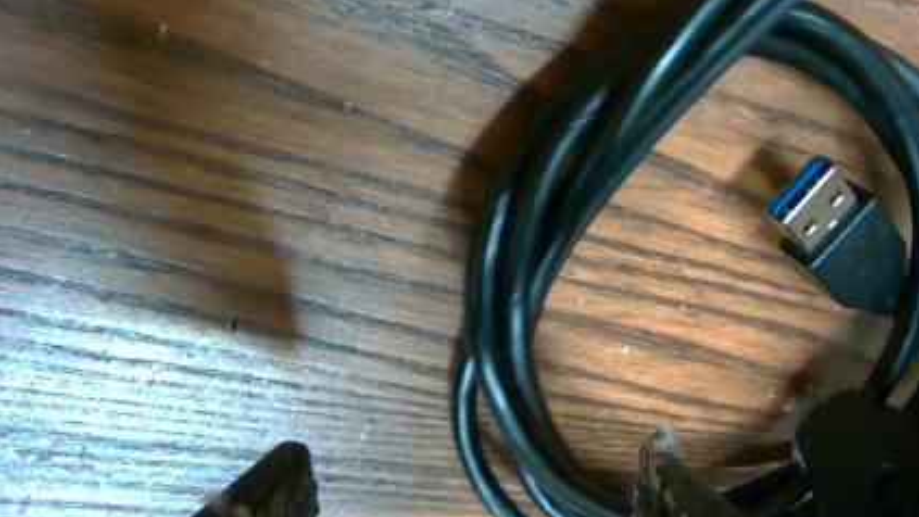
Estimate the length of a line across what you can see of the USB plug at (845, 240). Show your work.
Real size ~ 1.5 cm
Edge pixels: (813, 274), (879, 205)
Apparent size = sqrt((879 - 813)**2 + (274 - 205)**2) = 95 px
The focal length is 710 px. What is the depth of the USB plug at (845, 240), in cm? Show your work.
Depth = focal length * real size / apparent size = 710 * 1.5 / 95 = 11.2 cm
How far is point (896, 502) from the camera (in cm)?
11.9
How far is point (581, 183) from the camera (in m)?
0.101
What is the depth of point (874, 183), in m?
0.131
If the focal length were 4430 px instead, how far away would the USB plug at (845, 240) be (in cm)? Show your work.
Depth = focal length * real size / apparent size = 4430 * 1.5 / 95 = 69.9 cm
